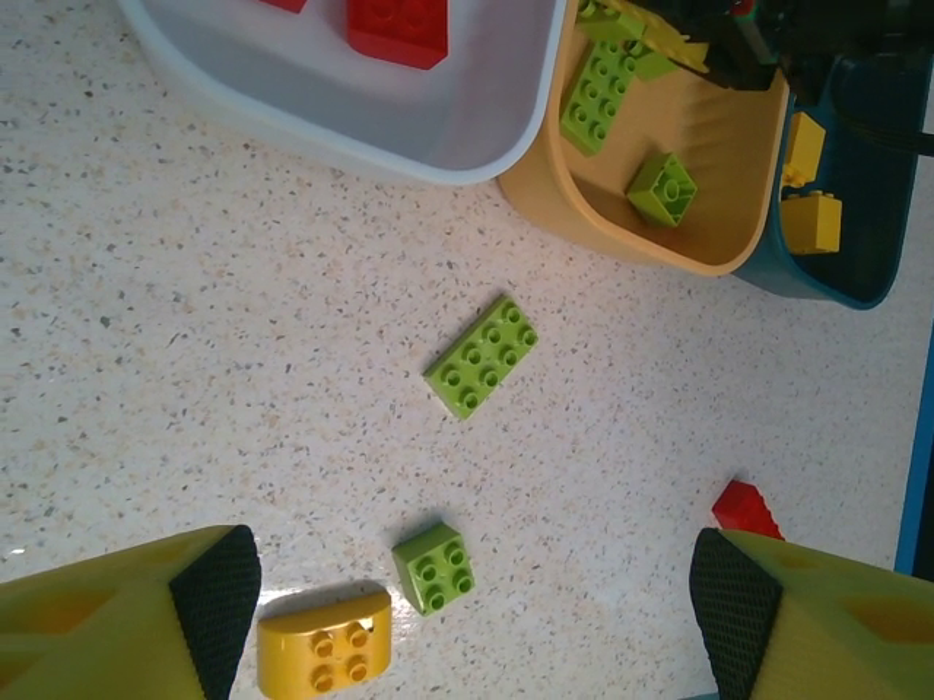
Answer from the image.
Operator: From what you can see, is the small green brick at (434,566) too wide to fit between fingers opened to 20 mm?
Robot: yes
Operator: Considering only horizontal position, should the yellow-orange brick at (326,639) be moved right or left to be centred in the frame?
Robot: right
Operator: The location of the small green brick at (434,566): how do I move the yellow-orange brick at (326,639) there, using the camera's left/right, up/down and forward/back? Answer in mm. Count right and down and forward as positive.
Robot: (46, -23, 25)
Operator: To place the yellow-orange brick at (326,639) at the flat green brick at (482,359), which direction across the image would it travel, left or right?
Robot: right
Operator: In this photo, which way must the flat green brick at (482,359) travel vertically to reach the small green brick at (434,566): up or down?
Robot: down
